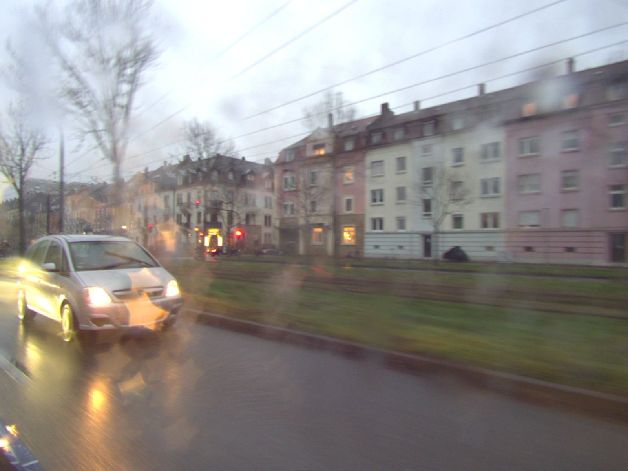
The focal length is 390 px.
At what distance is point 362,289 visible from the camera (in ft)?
37.4

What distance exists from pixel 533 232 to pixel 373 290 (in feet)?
91.6

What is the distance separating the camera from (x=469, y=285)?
1228 cm

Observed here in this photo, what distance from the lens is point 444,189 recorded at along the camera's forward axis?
126 ft

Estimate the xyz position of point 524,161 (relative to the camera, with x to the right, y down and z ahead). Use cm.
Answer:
(1803, -614, 3384)

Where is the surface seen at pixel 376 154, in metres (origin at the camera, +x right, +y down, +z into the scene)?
(6.90, -8.76, 43.62)

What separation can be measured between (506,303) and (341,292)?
393 cm

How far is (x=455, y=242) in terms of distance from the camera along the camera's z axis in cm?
3756

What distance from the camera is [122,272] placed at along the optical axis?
6613mm

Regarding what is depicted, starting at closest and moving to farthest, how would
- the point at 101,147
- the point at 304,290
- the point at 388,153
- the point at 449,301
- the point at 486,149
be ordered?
1. the point at 449,301
2. the point at 304,290
3. the point at 101,147
4. the point at 486,149
5. the point at 388,153

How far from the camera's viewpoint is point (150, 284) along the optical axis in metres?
6.90

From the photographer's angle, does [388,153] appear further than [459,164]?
Yes

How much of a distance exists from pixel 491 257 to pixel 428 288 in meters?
27.2

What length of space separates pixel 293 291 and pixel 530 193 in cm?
3056

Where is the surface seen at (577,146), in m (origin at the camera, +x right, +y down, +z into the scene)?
(20.95, -6.88, 31.43)

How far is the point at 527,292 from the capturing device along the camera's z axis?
10.2 metres

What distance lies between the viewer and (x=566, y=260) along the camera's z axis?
3157cm

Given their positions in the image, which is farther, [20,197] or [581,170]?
[581,170]

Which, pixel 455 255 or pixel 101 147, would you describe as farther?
pixel 455 255

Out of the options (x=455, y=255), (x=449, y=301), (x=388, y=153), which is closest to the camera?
(x=449, y=301)

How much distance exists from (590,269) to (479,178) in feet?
44.3

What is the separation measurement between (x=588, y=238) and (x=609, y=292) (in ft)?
80.3

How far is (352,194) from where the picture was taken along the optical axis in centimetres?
4558
